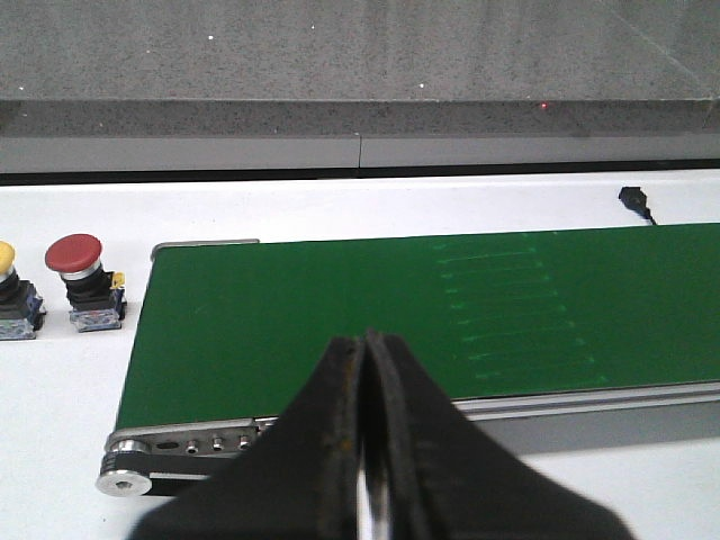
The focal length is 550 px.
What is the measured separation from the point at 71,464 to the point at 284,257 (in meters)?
0.194

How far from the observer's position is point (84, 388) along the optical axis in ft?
1.325

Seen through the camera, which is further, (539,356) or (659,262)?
(659,262)

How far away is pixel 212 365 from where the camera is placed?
0.340 m

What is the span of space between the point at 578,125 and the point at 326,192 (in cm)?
27.9

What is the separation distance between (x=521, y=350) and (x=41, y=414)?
331mm

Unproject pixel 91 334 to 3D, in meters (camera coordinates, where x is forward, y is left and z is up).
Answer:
(0.442, 0.214, -0.071)

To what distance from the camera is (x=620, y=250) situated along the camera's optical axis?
434mm

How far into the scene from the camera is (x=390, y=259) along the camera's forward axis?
16.43 inches

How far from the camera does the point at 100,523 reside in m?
0.334

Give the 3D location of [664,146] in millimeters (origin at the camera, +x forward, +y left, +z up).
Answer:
(637, -347, 113)

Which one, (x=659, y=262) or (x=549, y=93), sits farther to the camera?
(x=549, y=93)

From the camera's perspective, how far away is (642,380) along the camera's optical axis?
346 mm

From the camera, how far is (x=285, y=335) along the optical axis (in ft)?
1.179

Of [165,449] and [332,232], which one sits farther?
[332,232]

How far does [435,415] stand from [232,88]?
0.527 m

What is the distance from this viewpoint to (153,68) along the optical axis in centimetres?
57.9
